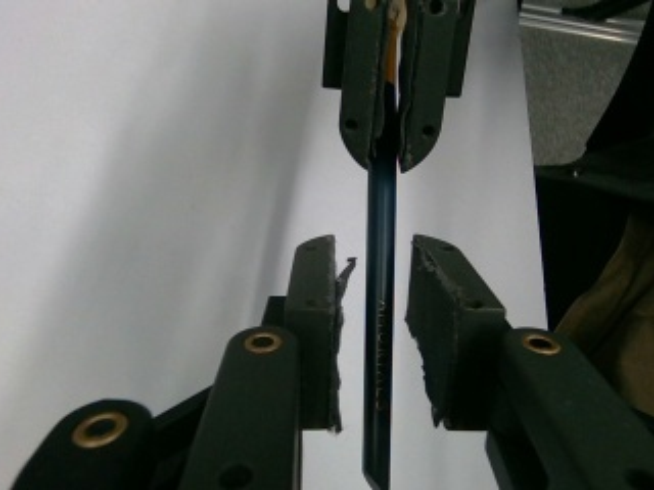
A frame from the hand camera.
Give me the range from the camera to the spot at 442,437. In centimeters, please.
18.3 cm.
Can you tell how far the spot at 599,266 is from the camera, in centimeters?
It's 32.9 cm away.
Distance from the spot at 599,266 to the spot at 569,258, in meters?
I'd say 0.022 m.
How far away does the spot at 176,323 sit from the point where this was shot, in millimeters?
Looks like 196 mm.
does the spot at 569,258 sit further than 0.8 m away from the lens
Nope.
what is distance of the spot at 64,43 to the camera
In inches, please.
Roughly 10.0 in.
